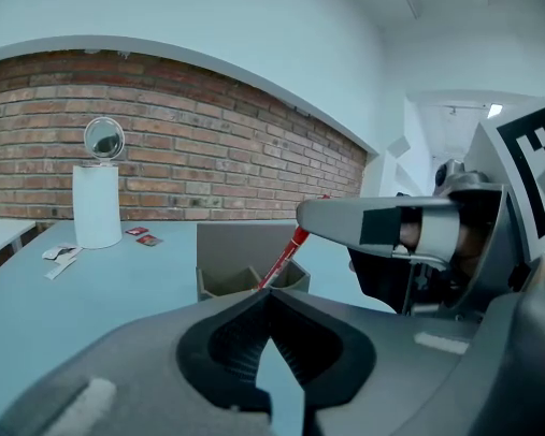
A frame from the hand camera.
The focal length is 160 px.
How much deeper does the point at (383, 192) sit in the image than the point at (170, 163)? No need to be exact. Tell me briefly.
Estimated 82 cm.
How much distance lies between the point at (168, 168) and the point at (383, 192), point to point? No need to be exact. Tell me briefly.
They're about 167 cm apart.
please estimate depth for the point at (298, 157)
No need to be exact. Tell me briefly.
Approximately 90 cm.
